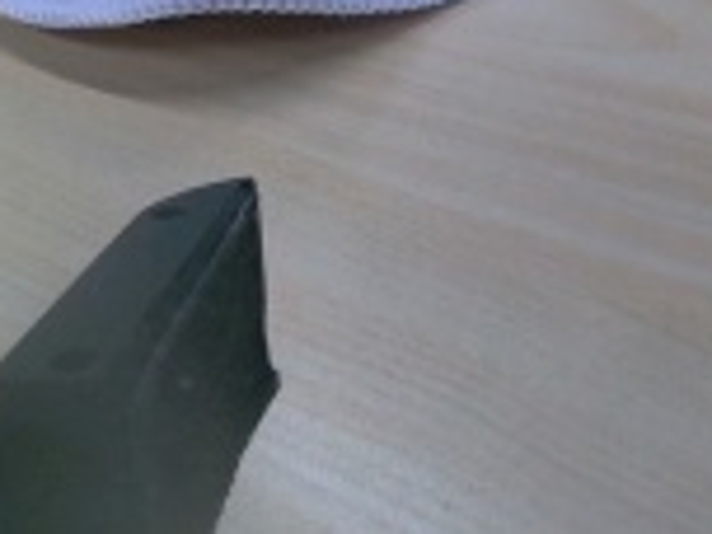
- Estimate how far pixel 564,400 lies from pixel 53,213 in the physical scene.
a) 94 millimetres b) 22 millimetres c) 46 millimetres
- a
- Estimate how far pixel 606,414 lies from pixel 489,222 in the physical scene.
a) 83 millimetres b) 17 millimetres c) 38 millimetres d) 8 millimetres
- c
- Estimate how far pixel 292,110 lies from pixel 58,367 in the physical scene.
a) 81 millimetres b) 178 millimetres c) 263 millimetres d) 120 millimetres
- d
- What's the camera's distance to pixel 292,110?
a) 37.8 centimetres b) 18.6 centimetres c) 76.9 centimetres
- b
